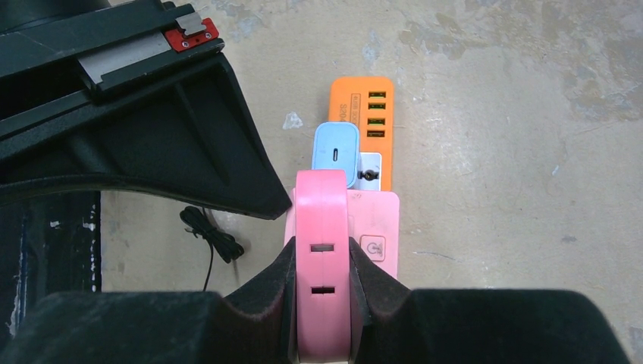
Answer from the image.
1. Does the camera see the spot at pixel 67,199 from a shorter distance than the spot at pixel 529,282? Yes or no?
no
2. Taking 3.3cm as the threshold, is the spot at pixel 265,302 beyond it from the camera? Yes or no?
yes
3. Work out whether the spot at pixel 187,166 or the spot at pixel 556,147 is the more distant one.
The spot at pixel 556,147 is the more distant one.
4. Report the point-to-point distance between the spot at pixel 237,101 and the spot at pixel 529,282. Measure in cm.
roughly 24cm
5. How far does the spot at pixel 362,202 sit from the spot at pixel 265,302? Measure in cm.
roughly 10cm
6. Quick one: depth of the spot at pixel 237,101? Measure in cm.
Roughly 14cm from the viewpoint.
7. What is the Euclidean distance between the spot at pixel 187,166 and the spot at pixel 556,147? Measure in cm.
Looks like 27cm.
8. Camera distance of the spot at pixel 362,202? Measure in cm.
Approximately 17cm.
